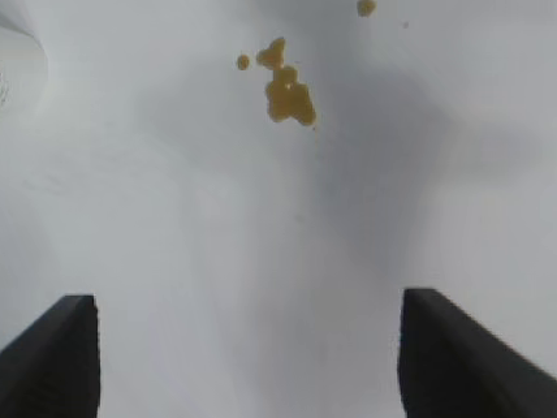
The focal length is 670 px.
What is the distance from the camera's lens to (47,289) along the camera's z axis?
43.6 centimetres

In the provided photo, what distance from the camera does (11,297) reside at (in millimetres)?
452

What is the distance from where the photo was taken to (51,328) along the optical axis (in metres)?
0.102

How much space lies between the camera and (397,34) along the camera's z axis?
32.2 cm

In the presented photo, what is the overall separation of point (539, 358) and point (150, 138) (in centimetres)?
23.5

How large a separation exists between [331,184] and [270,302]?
0.072 metres

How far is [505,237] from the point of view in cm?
30.3

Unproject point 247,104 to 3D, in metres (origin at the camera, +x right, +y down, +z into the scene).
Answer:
(-0.017, -0.057, 0.362)

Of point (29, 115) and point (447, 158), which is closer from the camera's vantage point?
point (447, 158)

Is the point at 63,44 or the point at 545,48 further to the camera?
the point at 63,44

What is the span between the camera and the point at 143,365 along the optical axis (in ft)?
1.310

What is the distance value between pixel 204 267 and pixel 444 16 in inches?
7.19

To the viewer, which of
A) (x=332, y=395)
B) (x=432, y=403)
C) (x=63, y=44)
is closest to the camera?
(x=432, y=403)

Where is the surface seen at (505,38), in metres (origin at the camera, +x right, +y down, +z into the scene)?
(0.100, -0.076, 0.300)

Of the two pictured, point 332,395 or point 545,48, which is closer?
point 545,48

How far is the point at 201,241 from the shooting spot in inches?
14.90

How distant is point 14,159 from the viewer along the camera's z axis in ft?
1.473

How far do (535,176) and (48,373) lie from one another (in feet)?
0.823

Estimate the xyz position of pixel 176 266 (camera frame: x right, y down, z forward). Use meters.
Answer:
(-0.059, 0.033, 0.387)

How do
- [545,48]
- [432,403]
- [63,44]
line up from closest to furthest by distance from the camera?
1. [432,403]
2. [545,48]
3. [63,44]

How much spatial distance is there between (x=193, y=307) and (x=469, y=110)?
184mm

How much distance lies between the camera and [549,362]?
0.975ft

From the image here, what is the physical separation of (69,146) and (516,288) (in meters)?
0.278
